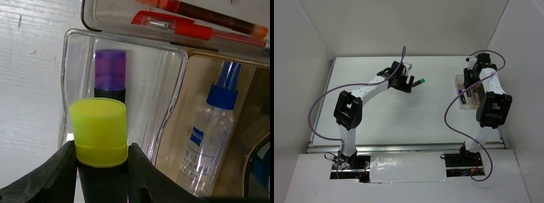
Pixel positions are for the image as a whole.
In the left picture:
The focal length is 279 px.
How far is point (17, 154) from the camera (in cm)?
28.4
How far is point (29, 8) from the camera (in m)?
0.233
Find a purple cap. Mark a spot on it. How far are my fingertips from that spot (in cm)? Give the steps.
Where the fingertips would meet: at (102, 148), depth ≈ 14.9 cm
Purple cap: at (110, 72), depth ≈ 22.8 cm
Ahead = object depth - fingertip depth = 22.8 - 14.9 = 7.9 cm
Right of the fingertips ≈ 0.4 cm
Down from the fingertips ≈ -5.2 cm
Distance = √(ahead² + right² + down²) = √(7.9² + 0.4² + (-5.2)²) = 9.5 cm
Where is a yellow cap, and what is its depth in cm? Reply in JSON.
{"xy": [100, 134], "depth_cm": 12.9}
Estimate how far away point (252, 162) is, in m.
0.231
